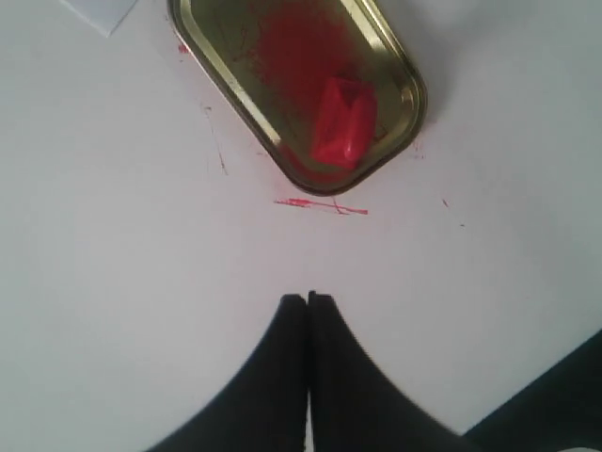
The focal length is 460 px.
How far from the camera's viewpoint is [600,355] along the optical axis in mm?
277

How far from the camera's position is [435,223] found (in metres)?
0.26

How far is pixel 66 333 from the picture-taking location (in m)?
0.24

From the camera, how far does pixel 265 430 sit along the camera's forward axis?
0.06m

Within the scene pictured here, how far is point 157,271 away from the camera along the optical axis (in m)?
0.24

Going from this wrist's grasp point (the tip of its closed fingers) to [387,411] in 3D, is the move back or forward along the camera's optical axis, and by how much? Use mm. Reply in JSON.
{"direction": "back", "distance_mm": 51}

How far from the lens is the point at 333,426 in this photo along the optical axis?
6.4 centimetres

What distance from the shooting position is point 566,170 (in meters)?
0.26

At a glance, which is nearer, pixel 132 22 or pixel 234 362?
pixel 132 22

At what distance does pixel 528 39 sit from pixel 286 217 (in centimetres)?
15.6

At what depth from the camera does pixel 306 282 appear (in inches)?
10.00

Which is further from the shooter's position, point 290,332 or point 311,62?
point 311,62

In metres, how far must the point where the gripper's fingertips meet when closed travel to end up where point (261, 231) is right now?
0.13

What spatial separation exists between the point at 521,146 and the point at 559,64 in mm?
46

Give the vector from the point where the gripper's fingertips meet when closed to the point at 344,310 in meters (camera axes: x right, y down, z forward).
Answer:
(0.024, 0.027, 0.139)

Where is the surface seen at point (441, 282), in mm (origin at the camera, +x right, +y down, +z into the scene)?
(80, 44, 262)

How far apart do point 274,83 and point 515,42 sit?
0.13 m

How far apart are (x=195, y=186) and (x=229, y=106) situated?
0.04 m

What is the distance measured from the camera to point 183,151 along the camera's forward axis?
23.5 cm

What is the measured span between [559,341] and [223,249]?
203 mm

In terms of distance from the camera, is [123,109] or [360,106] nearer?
[360,106]

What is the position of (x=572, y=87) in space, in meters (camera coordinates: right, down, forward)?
(0.146, -0.063, 0.250)

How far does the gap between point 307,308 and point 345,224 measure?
0.15 m

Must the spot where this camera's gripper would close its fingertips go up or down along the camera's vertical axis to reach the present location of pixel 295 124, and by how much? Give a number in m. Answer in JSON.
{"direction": "up", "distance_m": 0.073}

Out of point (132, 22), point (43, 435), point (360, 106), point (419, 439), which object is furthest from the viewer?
point (43, 435)

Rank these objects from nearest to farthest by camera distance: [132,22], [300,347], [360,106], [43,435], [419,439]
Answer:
[419,439] → [300,347] → [360,106] → [132,22] → [43,435]

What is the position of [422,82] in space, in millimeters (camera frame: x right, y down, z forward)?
(63, -63, 239)
